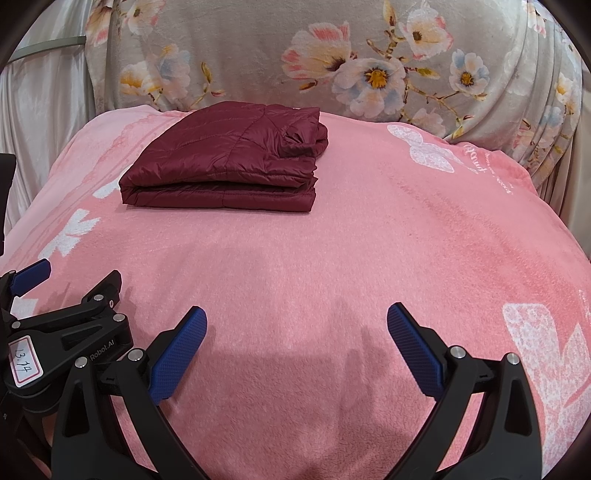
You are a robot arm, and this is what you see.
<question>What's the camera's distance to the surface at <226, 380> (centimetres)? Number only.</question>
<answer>11</answer>
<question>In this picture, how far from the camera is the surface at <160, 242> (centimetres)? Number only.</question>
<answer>20</answer>
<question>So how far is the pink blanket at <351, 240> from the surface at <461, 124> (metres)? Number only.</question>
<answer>0.69</answer>
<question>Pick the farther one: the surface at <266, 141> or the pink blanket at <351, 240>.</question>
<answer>surface at <266, 141></answer>
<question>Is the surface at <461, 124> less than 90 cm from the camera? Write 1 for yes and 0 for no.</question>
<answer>1</answer>
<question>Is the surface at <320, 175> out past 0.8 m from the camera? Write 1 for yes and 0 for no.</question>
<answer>0</answer>
